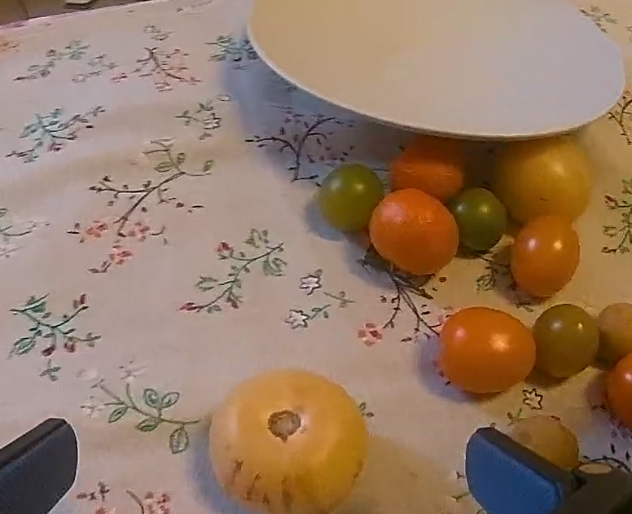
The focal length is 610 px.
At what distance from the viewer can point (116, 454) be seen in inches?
7.92

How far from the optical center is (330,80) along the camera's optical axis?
0.303 m

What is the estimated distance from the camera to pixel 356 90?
308mm

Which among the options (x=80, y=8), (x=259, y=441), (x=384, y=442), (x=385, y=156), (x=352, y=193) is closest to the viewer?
(x=259, y=441)

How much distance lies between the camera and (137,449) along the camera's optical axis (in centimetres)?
20.3

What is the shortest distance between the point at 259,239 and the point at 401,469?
0.118 metres

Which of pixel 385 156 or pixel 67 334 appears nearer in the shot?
pixel 67 334

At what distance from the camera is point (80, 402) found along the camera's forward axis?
0.696 feet

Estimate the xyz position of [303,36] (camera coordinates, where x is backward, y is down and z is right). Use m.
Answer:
(-0.324, -0.123, -0.006)

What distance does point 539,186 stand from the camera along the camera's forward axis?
0.258 m

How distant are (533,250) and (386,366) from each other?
0.079m

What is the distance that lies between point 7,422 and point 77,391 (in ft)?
0.101

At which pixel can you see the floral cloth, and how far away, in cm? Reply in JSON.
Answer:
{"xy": [45, 238], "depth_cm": 25.9}

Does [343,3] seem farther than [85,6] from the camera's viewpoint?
No

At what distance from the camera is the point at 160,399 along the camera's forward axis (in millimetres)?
215

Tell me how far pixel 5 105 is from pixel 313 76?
18.5 centimetres

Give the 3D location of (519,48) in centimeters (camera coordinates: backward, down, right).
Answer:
(-34.4, -12.9, 12.6)

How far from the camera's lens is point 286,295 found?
0.249 metres

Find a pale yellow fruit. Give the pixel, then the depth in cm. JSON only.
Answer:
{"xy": [287, 445], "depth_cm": 17.4}
